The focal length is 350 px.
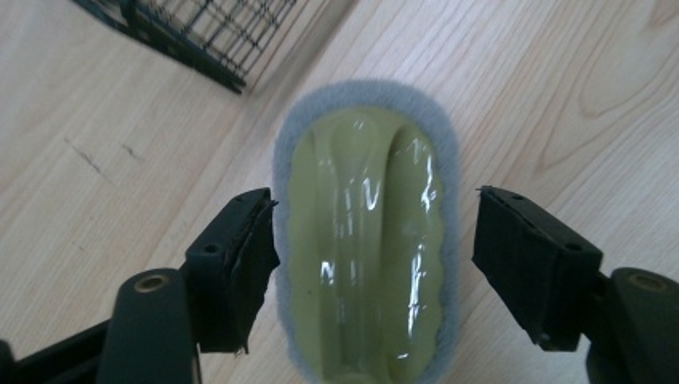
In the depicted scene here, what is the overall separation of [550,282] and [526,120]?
0.354ft

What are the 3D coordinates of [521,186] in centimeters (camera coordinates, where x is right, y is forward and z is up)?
(8.3, 15.8, 0.3)

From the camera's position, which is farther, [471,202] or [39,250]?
[39,250]

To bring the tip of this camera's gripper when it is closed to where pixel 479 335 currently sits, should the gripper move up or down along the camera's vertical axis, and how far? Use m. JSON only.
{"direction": "down", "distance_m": 0.060}

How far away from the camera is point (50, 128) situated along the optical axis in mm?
201

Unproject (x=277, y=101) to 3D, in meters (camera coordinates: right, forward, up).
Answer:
(-0.032, 0.177, 0.046)

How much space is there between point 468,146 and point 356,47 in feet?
0.236

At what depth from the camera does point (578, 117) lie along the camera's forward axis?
15.2cm

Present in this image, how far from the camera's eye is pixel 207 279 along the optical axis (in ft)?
0.229

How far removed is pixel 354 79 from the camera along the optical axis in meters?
0.170

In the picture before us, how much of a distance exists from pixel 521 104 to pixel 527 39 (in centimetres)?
2.9

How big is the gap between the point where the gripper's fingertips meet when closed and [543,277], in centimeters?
5.4

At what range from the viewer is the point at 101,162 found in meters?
0.197

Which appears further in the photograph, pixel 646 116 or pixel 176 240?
pixel 176 240

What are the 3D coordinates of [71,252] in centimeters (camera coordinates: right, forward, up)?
(-15.9, 20.4, -3.5)

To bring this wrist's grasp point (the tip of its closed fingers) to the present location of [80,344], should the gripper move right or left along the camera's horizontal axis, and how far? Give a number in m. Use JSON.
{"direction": "left", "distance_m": 0.056}

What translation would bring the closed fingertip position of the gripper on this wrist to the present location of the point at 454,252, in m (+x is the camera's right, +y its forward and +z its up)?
(0.044, 0.050, -0.021)

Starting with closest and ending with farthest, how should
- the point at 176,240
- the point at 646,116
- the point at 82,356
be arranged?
1. the point at 82,356
2. the point at 646,116
3. the point at 176,240

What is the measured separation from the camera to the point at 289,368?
0.181 m

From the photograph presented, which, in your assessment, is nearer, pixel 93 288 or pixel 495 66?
pixel 495 66

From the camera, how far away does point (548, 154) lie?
6.10 inches

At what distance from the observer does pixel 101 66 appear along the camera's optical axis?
194 millimetres

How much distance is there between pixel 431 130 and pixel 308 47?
2.90 inches

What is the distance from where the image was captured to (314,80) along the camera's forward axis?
173 millimetres

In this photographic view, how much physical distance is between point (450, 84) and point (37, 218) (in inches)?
9.69

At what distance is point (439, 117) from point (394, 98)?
2.3 cm

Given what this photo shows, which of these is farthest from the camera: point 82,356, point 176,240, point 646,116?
point 176,240
